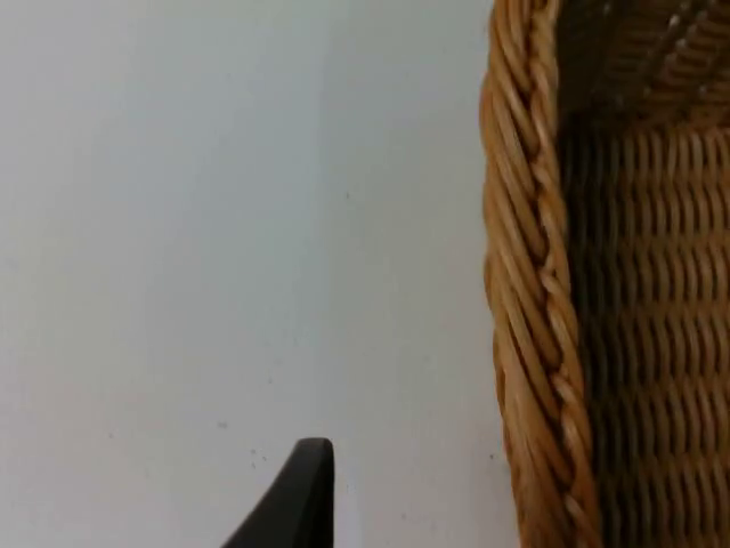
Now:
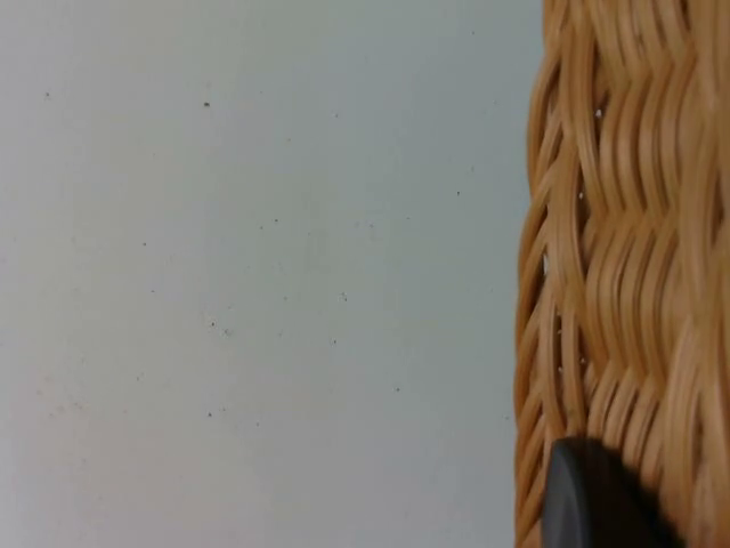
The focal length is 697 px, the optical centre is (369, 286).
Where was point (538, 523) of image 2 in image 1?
on the gripper
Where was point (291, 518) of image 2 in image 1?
out of view
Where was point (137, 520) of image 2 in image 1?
out of view
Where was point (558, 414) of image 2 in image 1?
moved
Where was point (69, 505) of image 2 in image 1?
out of view
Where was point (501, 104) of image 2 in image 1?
out of view
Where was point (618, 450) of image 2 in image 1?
on the gripper
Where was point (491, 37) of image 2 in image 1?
out of view
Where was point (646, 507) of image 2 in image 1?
on the gripper
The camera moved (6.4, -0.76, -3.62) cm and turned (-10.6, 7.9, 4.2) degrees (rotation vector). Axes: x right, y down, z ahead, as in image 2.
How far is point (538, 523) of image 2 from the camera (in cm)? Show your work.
Same point in image 1: it moves with the camera, so can't triangulate
Depth ≈ 12.5 cm
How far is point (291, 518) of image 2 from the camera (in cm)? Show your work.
Same point in image 1: out of view, so can't triangulate
Depth ≈ 26.0 cm
